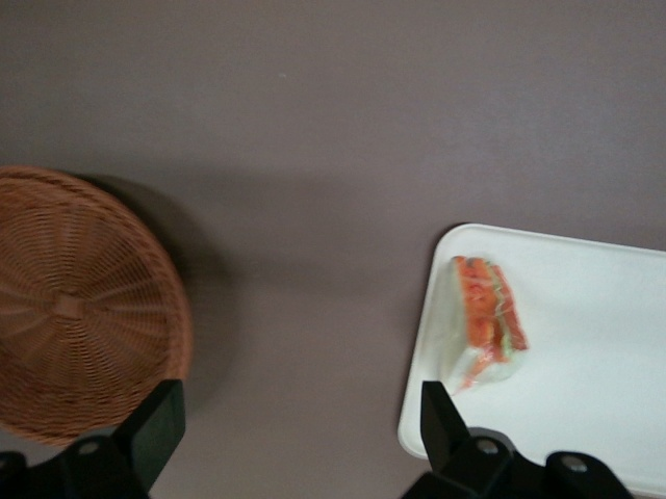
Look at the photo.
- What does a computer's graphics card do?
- It processes and produces the images that are shown on the screen.
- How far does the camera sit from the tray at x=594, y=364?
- 16.3 in
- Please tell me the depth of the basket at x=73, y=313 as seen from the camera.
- 16.9 in
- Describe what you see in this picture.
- A round brown woven basket sits at the left on a plain grey surface, partly cut off by the edge of the photo. At the right is a white tray with rounded corners, holding what looks like a wrapped sandwich with an orange-red filling. Two black gripper fingers reach in from the bottom.
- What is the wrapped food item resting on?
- A white tray
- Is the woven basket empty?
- Yes, it's empty
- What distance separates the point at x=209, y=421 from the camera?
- 18.4 in
